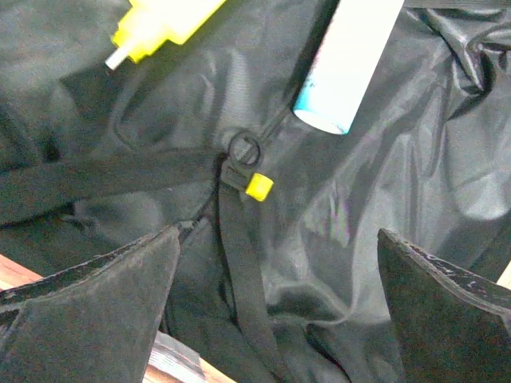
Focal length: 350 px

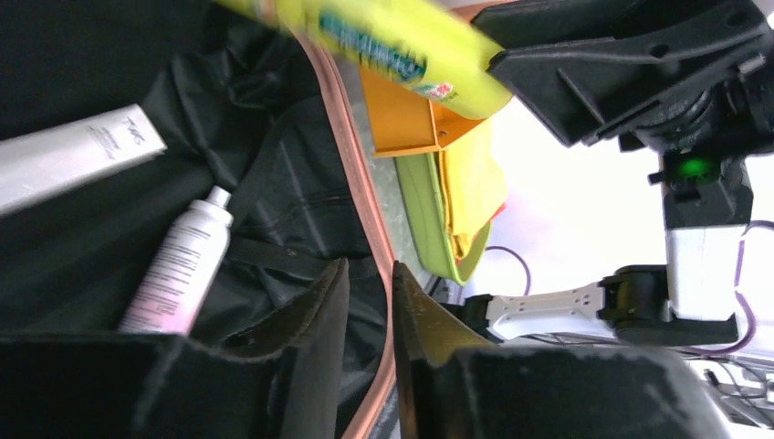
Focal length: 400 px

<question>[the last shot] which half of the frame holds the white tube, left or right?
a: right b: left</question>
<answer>b: left</answer>
